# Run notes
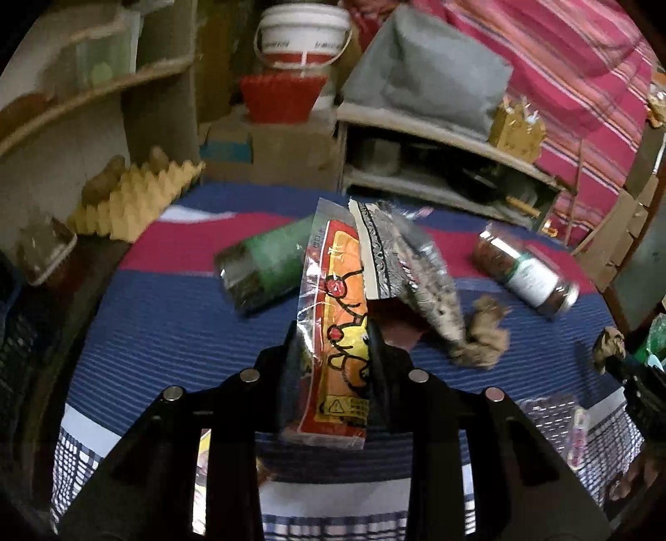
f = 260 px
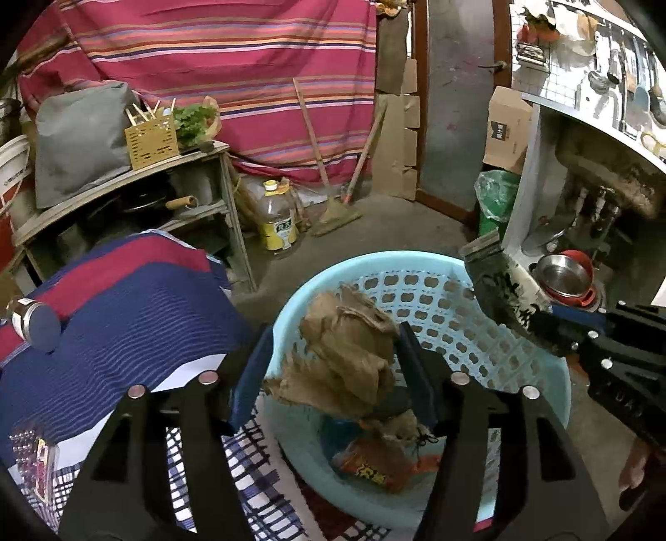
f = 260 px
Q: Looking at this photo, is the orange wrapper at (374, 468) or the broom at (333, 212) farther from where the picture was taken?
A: broom
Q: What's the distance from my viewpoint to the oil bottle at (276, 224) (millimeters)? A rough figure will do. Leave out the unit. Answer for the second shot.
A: 1038
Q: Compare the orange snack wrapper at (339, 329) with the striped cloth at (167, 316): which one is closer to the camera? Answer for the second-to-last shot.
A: orange snack wrapper
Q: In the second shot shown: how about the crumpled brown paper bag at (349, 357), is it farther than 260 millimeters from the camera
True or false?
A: false
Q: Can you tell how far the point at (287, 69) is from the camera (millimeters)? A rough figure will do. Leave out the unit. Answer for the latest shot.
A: 964
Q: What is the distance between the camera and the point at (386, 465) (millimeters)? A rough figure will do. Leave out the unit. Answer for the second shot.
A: 230
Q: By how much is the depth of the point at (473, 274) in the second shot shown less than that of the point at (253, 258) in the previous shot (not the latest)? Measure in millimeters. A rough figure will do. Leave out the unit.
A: 40
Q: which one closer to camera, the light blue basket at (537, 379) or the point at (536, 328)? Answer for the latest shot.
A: point at (536, 328)
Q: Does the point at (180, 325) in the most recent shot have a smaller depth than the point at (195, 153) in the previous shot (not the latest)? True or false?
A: true
